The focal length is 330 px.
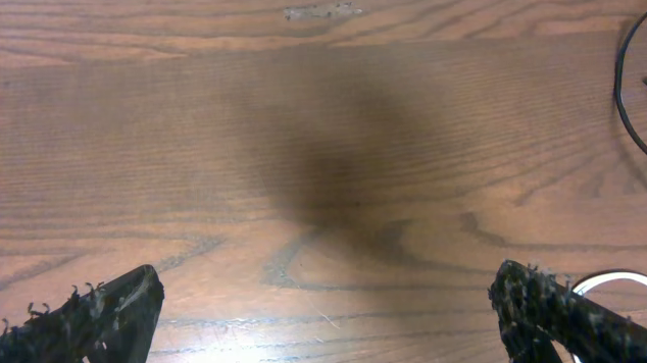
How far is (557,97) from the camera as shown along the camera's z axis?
0.332 metres

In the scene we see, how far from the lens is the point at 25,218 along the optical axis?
10.47 inches

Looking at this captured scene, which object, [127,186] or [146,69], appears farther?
[146,69]

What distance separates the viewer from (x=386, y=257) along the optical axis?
0.909 ft

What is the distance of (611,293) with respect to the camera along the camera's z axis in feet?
0.921

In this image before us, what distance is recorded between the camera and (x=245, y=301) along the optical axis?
260 millimetres

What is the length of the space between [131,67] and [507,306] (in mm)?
351

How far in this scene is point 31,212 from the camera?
0.268 m

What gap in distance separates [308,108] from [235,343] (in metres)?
0.208

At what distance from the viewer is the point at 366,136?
307 mm

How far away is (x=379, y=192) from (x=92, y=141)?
25.7cm

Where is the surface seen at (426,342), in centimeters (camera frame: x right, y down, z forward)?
(8.1, 12.7, 26.1)

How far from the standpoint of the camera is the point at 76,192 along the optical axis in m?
0.274

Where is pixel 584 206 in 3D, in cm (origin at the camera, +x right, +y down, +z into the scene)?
(23.8, 2.3, 30.1)

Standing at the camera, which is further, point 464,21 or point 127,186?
point 464,21

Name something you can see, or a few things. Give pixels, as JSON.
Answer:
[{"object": "black cord", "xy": [617, 91]}]

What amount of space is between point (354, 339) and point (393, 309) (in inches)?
1.52

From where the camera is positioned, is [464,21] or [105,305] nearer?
[105,305]
